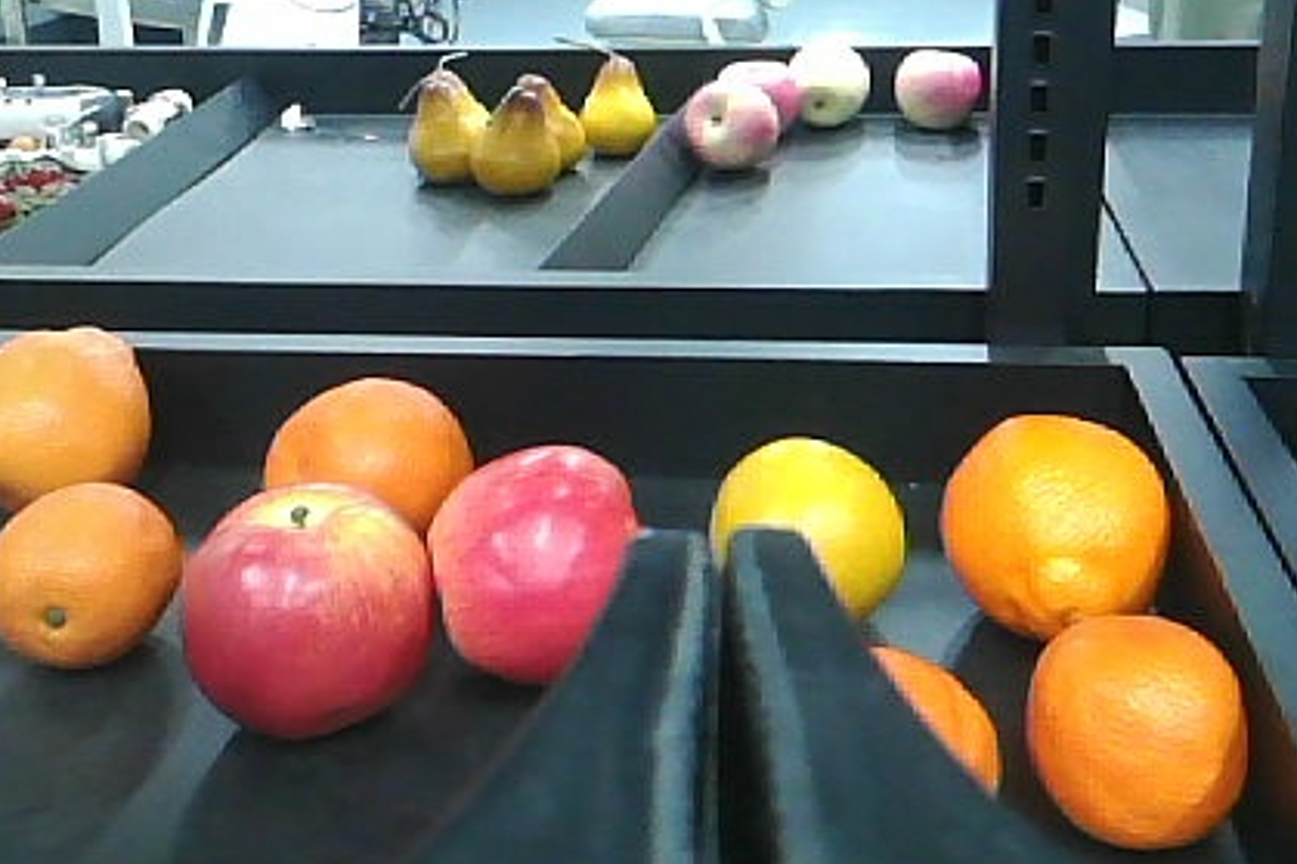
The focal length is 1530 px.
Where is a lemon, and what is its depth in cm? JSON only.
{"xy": [812, 487], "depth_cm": 62.7}
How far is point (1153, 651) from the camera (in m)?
0.515
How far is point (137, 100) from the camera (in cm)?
157.7
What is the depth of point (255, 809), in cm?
55.4
